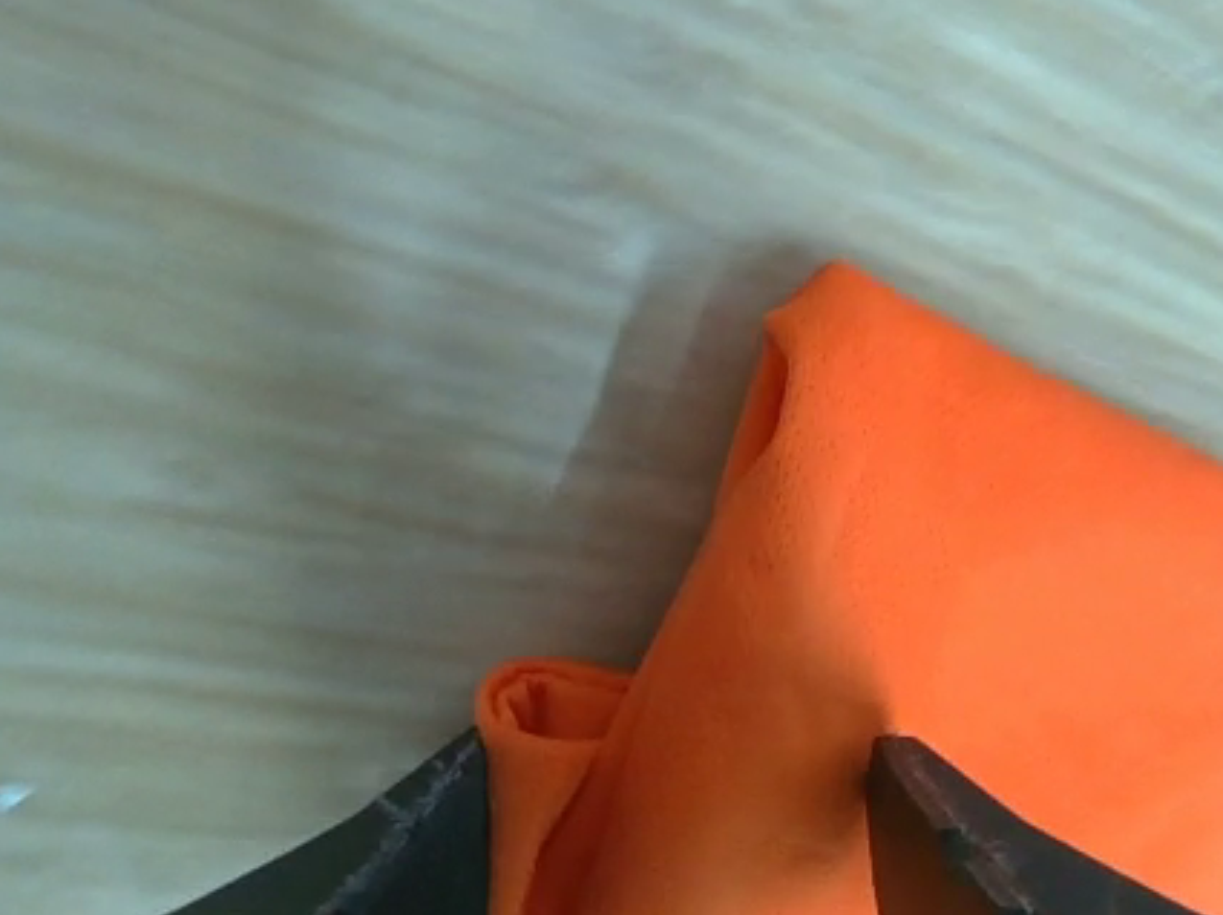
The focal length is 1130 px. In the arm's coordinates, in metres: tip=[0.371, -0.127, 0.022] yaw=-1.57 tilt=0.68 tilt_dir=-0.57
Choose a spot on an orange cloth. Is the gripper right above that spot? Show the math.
Orange cloth: pixel (956, 553)
Spot straight below the gripper: (688, 754)
Error right in the picture ≈ 0.041 m
Error up in the picture ≈ 0.023 m
Picture right, in the arm's axes = (cos(yaw), sin(yaw)) = (cos(-1.57), sin(-1.57)) = (0.001, -1.000)
Picture up, in the arm's axes = (-sin(yaw), cos(yaw)) = (1.000, 0.001)
Move = error right × picture right + error up × picture up = 0.041 × (0.001, -1.000) + 0.023 × (1.000, 0.001) = (0.023, -0.041) m
Target = tip + move = (0.371, -0.127) + (0.023, -0.041) = (0.394, -0.168) m
Length of the move = √(0.023² + (-0.041)²) = 0.047 m
Lined up (within 0.02 m)? 0.047 ≥ 0.02, so no
